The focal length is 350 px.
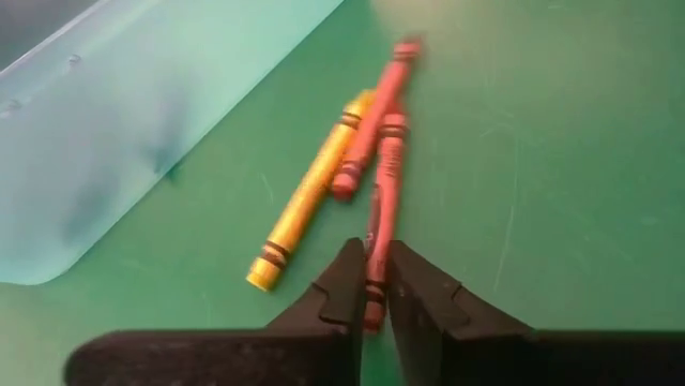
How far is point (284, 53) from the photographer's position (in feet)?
0.532

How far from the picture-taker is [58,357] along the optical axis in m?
0.109

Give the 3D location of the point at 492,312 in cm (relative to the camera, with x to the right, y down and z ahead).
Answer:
(2.7, 2.2, 6.4)

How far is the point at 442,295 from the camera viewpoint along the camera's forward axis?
7.0cm

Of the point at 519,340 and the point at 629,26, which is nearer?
the point at 519,340

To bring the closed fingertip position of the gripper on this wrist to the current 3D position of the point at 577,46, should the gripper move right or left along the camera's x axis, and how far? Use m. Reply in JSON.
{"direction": "right", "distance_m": 0.074}

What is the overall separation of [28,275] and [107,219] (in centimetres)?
3.2

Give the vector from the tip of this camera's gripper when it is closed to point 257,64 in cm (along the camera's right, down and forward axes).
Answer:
(-5.1, -7.9, 4.9)

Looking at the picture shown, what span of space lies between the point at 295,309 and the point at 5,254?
130 mm

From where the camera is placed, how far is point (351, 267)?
0.084 metres

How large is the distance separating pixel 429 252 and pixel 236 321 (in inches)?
2.39

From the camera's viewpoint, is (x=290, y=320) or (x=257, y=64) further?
(x=257, y=64)

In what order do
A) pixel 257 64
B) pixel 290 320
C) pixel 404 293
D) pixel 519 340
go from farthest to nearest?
pixel 257 64
pixel 404 293
pixel 290 320
pixel 519 340

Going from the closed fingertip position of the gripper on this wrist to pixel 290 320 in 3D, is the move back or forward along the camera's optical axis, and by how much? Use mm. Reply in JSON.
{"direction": "back", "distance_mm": 50}

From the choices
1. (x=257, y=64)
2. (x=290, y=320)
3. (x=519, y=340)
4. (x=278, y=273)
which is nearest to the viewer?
(x=519, y=340)

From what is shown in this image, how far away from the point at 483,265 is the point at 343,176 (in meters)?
0.051

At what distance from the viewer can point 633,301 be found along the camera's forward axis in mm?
83

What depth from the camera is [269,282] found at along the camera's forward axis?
10.5 cm

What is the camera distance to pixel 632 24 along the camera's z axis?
0.124m

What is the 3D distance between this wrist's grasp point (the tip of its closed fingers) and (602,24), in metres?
0.120

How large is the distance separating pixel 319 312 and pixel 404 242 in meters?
0.046

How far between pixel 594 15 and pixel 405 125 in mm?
86

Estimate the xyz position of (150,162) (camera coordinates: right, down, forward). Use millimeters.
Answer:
(-81, -14, 144)

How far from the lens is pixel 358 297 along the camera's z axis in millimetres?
70

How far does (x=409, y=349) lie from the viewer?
8.0 cm

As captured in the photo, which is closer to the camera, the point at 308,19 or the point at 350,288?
the point at 350,288

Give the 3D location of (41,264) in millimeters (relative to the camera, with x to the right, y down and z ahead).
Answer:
(-115, 26, 129)
